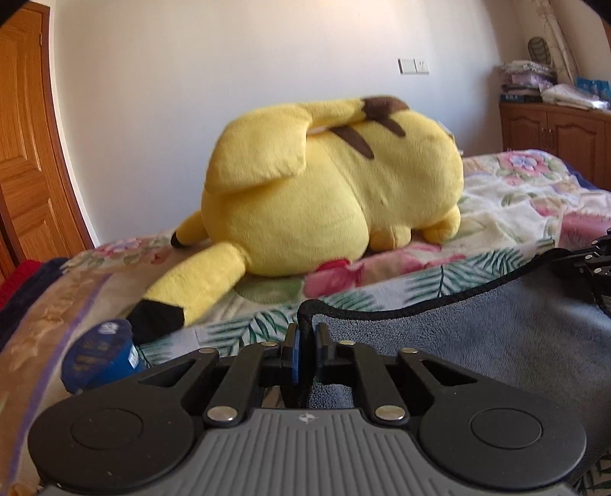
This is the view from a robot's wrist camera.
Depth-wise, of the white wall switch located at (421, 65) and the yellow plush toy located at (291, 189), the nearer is the yellow plush toy.
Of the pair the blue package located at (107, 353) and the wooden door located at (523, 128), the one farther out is the wooden door.
